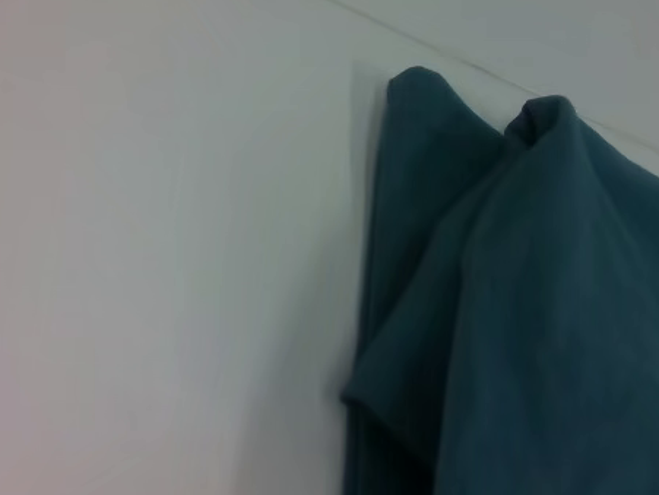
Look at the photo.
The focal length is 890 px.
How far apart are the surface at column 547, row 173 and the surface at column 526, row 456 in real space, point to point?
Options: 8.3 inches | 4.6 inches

4.6 inches

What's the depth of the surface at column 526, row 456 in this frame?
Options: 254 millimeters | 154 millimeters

254 millimeters

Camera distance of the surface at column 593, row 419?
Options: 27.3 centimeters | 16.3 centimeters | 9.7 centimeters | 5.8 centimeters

27.3 centimeters

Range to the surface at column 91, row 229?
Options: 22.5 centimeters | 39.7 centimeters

22.5 centimeters

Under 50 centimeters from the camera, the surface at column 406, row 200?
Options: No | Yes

Yes

